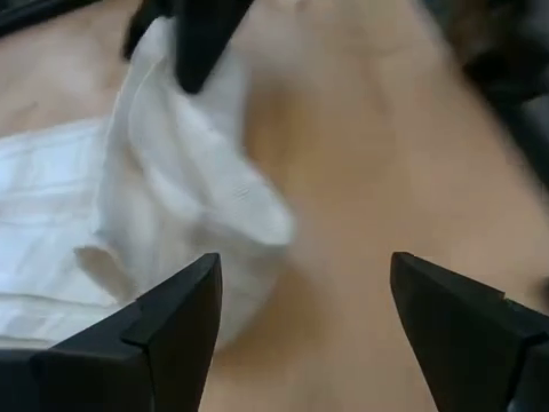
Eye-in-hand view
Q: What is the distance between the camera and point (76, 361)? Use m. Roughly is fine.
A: 0.04 m
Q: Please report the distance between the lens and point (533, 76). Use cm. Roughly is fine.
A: 17 cm
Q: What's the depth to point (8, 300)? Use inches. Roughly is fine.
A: 8 in
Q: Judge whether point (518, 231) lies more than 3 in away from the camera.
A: yes
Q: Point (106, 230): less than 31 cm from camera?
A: yes
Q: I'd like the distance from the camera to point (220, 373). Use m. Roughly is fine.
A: 0.15 m
